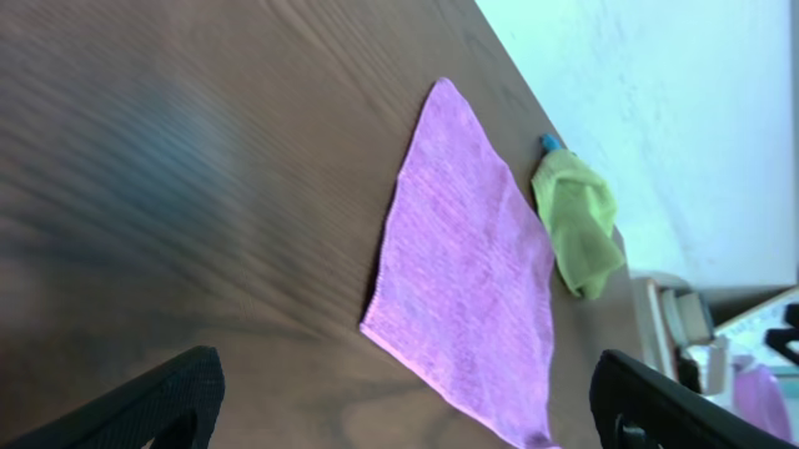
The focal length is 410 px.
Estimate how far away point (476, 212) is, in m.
0.415
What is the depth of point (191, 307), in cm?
17.8
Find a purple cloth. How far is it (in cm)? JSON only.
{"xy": [458, 316], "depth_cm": 33.6}
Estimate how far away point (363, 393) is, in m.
0.244
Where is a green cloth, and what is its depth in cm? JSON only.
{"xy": [576, 200], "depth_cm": 61.1}
